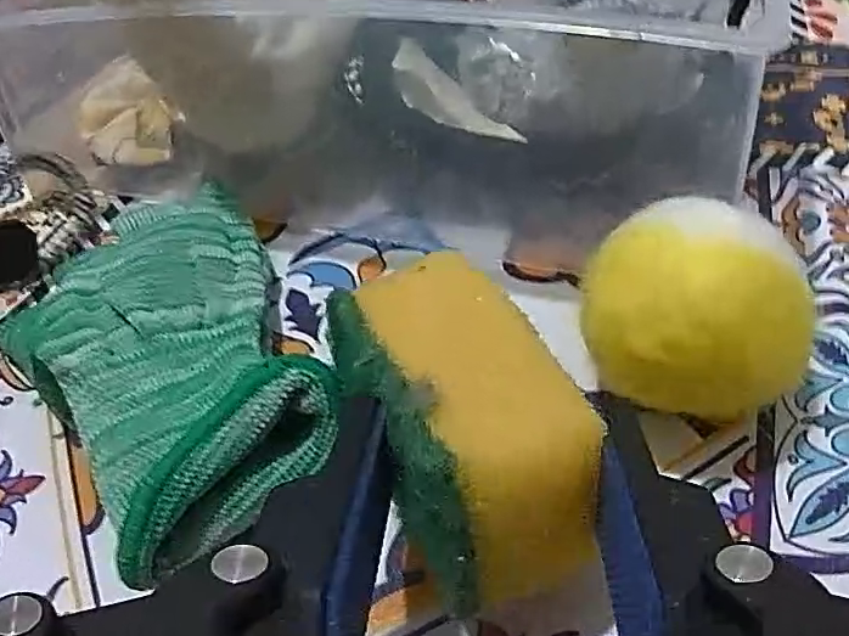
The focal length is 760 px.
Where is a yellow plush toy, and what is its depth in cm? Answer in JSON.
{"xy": [696, 293], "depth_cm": 12.6}
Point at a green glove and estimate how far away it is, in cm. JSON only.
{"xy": [141, 348], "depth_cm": 15.7}
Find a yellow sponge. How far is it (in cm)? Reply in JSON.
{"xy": [493, 435], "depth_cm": 10.7}
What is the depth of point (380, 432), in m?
0.109
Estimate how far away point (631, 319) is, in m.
0.131
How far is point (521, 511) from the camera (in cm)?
10.4
